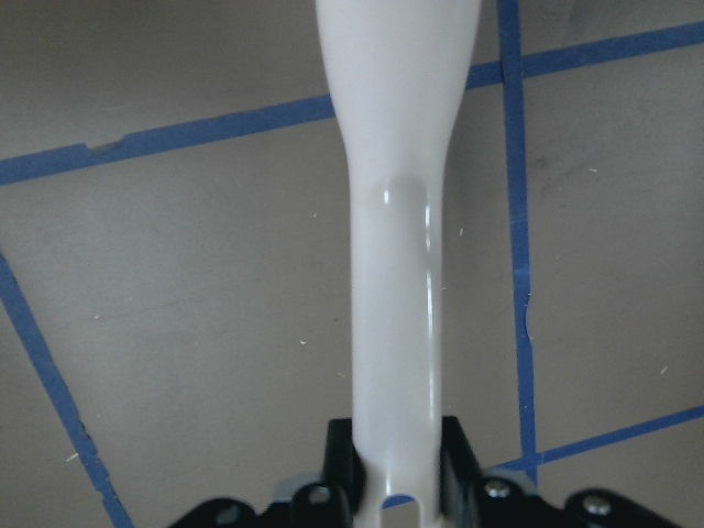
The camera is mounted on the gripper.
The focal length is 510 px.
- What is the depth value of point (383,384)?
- Somewhere near 13.5 cm.
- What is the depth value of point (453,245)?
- Somewhere near 26.2 cm.
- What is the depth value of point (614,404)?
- Somewhere near 32.4 cm.
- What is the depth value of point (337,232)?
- Somewhere near 24.8 cm.
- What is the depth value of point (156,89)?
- Somewhere near 21.0 cm.
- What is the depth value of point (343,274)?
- Somewhere near 25.7 cm.
